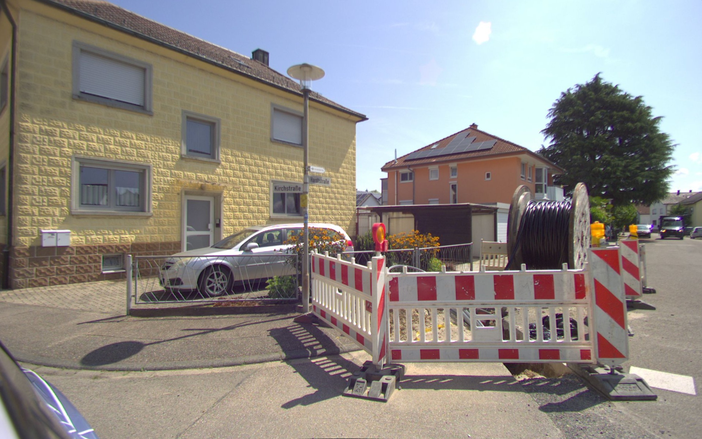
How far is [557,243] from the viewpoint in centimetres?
797

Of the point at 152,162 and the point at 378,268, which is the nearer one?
the point at 378,268

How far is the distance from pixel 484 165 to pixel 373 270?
2454cm

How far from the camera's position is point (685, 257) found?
1732 cm

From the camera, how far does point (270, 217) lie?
13.8 metres

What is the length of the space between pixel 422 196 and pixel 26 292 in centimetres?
2861

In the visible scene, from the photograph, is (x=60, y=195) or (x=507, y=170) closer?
(x=60, y=195)

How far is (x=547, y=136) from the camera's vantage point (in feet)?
166

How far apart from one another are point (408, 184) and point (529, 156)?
10.4 metres

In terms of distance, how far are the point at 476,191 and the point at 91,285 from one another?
2680 cm

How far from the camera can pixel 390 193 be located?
3511 centimetres

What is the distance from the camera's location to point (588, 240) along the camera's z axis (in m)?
8.86

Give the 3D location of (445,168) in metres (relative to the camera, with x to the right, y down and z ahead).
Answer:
(8.60, -4.20, 31.36)

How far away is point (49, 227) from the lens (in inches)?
349

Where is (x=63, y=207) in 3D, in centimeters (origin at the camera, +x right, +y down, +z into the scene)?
(-704, -26, 908)

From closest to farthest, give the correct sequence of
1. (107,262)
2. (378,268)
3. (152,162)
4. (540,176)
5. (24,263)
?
(378,268)
(24,263)
(107,262)
(152,162)
(540,176)

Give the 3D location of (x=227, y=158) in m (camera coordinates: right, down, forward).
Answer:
(-4.05, -1.97, 12.49)

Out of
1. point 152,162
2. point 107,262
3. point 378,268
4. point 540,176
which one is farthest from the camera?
point 540,176

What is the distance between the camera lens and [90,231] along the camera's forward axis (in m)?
9.50

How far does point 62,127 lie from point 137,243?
3.36 meters

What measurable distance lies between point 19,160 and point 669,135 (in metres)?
54.1

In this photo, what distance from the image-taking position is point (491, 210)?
16490 millimetres

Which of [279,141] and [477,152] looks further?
[477,152]
